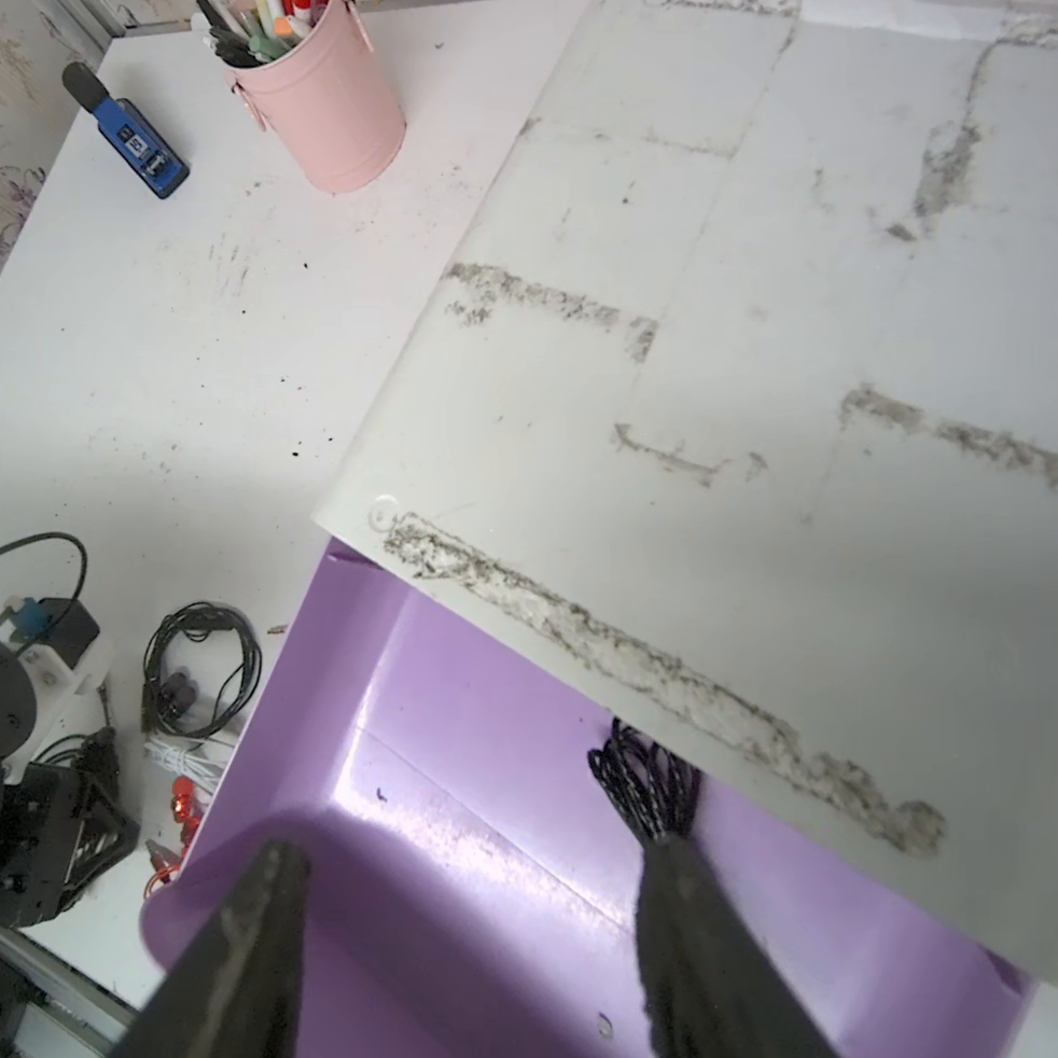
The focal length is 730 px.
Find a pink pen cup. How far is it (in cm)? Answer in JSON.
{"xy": [316, 98], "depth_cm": 49.9}
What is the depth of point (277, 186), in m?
0.599
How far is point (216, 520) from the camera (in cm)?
50.4
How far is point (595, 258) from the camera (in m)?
0.198
